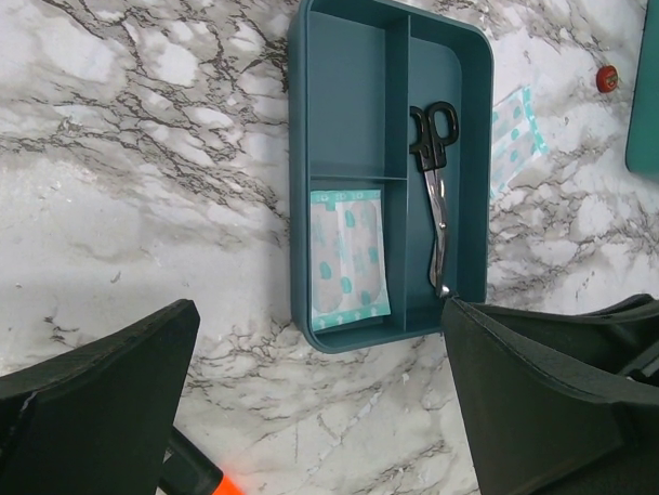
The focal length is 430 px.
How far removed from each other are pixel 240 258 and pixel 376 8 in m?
0.175

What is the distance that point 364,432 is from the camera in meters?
0.312

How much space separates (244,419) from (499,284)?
245 mm

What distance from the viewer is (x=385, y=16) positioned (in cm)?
27.3

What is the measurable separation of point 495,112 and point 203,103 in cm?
24.1

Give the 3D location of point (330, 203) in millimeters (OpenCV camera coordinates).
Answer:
(1, -29, 278)

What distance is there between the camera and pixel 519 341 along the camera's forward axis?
0.332ft

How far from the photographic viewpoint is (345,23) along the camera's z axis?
0.276m

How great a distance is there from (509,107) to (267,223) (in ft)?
0.790

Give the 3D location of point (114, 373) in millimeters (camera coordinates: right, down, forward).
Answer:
(-48, 28, 95)

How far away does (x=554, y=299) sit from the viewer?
41.7 centimetres

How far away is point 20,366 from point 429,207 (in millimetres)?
269

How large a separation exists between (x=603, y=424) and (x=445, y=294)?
0.922 feet

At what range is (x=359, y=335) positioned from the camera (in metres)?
0.284

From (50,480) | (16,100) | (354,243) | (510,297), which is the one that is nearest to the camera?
(50,480)

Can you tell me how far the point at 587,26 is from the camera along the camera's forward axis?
1.339ft

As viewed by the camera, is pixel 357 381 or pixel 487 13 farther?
pixel 487 13

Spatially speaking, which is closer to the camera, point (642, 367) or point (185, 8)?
point (642, 367)

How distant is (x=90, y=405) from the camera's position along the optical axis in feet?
0.281

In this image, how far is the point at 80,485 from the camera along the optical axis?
82 mm

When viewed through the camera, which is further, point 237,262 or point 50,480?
point 237,262

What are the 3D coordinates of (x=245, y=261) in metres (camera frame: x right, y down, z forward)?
(-0.051, 0.009, 0.257)

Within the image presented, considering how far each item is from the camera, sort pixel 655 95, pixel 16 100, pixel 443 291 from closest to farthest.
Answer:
pixel 16 100
pixel 443 291
pixel 655 95
